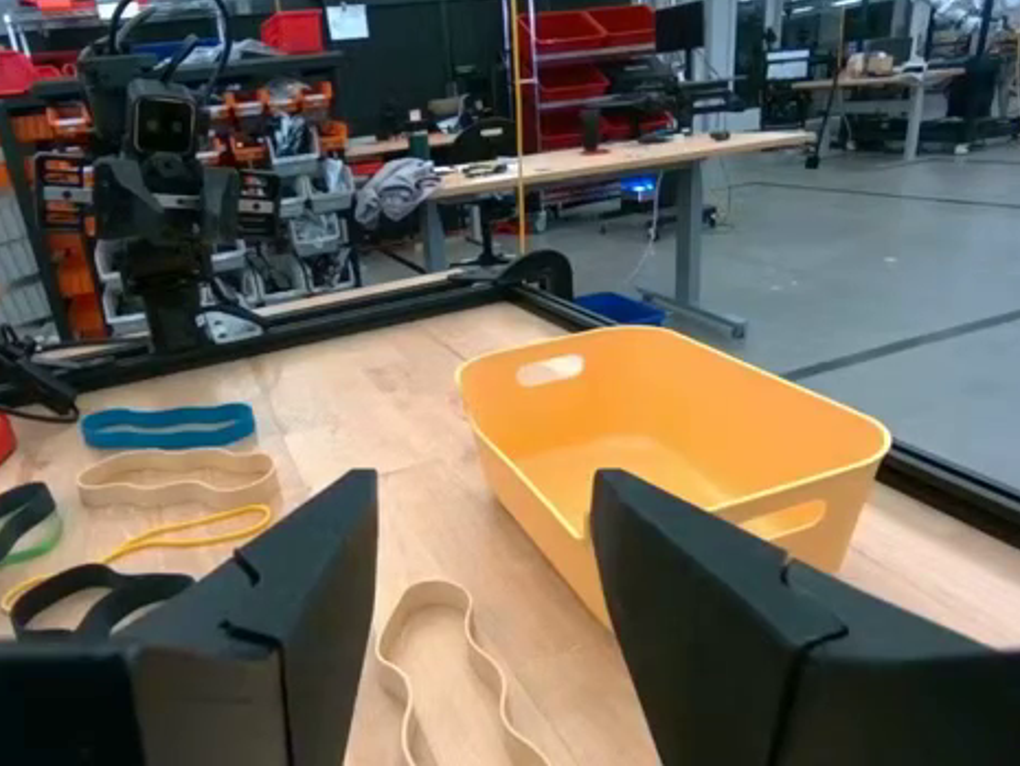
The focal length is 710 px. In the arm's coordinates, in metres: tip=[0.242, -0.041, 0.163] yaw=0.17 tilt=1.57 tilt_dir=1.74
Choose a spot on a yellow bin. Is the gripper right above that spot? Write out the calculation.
Yellow bin: at (617, 396)
Spot straight below the gripper: below the picture
Gap right in the picture ≈ 0.104 m
Gap up in the picture ≈ 0.334 m
Picture right, in the arm's axes = (cos(yaw), sin(yaw)) = (cos(0.17), sin(0.17)) = (0.986, 0.169)
Picture up, in the arm's axes = (-sin(yaw), cos(yaw)) = (-0.169, 0.986)
Move = gap right * picture right + gap up * picture up = 0.104 * (0.986, 0.169) + 0.334 * (-0.169, 0.986) = (0.046, 0.347) m
New position = tip + move = (0.242, -0.041) + (0.046, 0.347) = (0.288, 0.306) m
Distance to move = sqrt(0.046^2 + 0.347^2) = 0.350 m
Lined up (within 0.02 m)? 0.350 >= 0.02, so no
